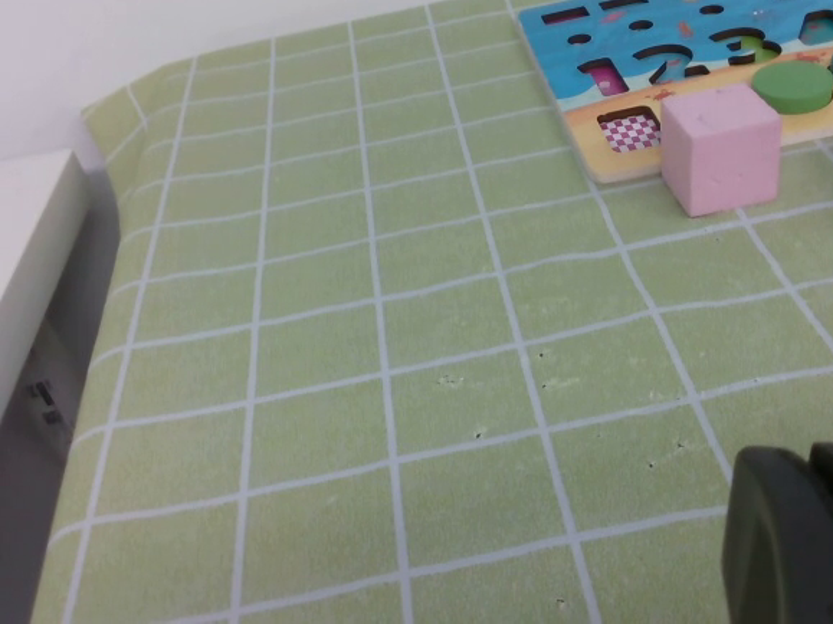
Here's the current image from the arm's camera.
Side to side, the width of the pink cube at pixel column 721, row 134 is about 4.7 cm.
The board at pixel column 619, row 49 and the pink cube at pixel column 721, row 134 differ in depth, and the closer of them is the pink cube.
The direct distance between the pink cube at pixel column 721, row 134 and the board at pixel column 619, row 49 works out to 14.9 cm.
